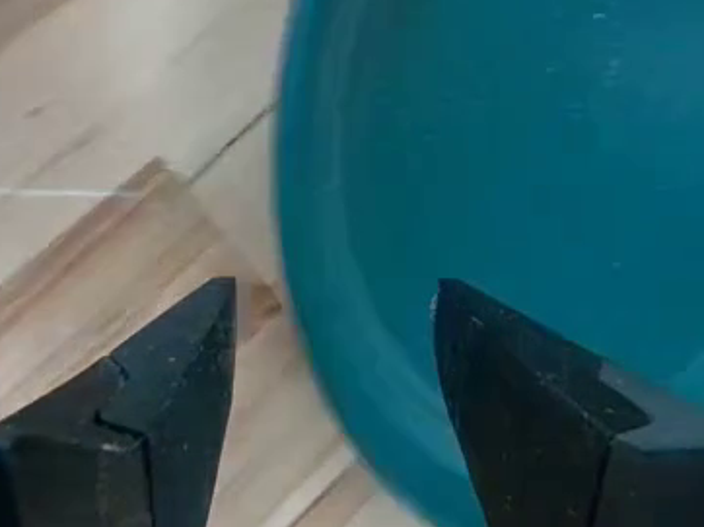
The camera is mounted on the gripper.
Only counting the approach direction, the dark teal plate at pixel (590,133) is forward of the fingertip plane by 5.6 cm.
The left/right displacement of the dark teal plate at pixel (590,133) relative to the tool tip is 6.5 cm right.
